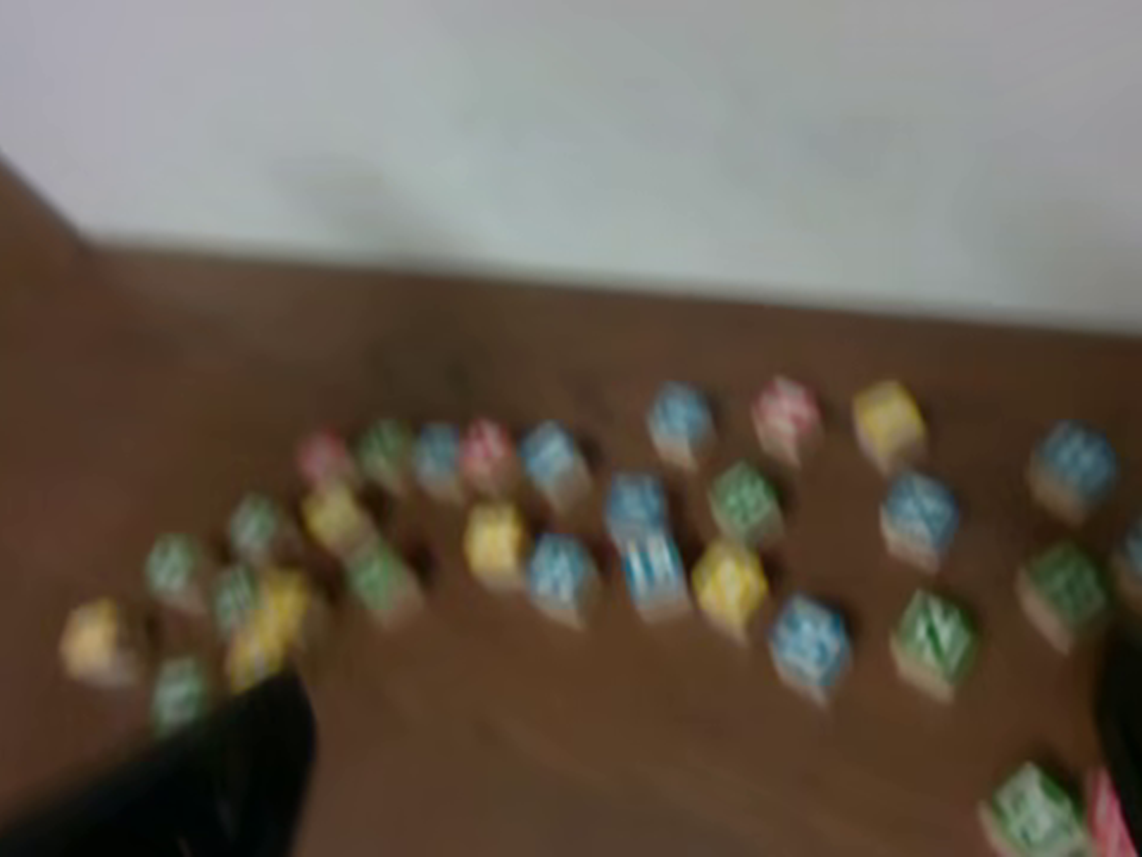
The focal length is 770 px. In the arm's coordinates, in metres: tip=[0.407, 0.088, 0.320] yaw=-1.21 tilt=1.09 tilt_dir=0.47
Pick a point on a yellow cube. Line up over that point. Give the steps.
Yellow cube: at (726, 574)
Where the gripper would land: below the picture
Error right in the picture ≈ -0.039 m
Error up in the picture ≈ 0.169 m
Picture right, in the arm's axes = (cos(yaw), sin(yaw)) = (cos(-1.21), sin(-1.21)) = (0.353, -0.936)
Picture up, in the arm's axes = (-sin(yaw), cos(yaw)) = (0.936, 0.353)
Move = error right × picture right + error up × picture up = -0.039 × (0.353, -0.936) + 0.169 × (0.936, 0.353) = (0.144, 0.096) m
Goal = tip + move = (0.407, 0.088) + (0.144, 0.096) = (0.551, 0.184) m
Length of the move = √(0.144² + 0.096²) = 0.173 m
Lined up before the move (within 0.02 m)? 0.173 ≥ 0.02, so no
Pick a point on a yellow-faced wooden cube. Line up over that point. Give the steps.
Yellow-faced wooden cube: at (493, 527)
Where the gripper would land: below the picture
Error right in the picture ≈ -0.181 m
Error up in the picture ≈ 0.208 m
Picture right, in the arm's axes = (cos(yaw), sin(yaw)) = (cos(-1.21), sin(-1.21)) = (0.353, -0.936)
Picture up, in the arm's axes = (-sin(yaw), cos(yaw)) = (0.936, 0.353)
Move = error right × picture right + error up × picture up = -0.181 × (0.353, -0.936) + 0.208 × (0.936, 0.353) = (0.131, 0.243) m
Goal = tip + move = (0.407, 0.088) + (0.131, 0.243) = (0.538, 0.331) m
Length of the move = √(0.131² + 0.243²) = 0.276 m
Lined up before the move (within 0.02 m)? 0.276 ≥ 0.02, so no
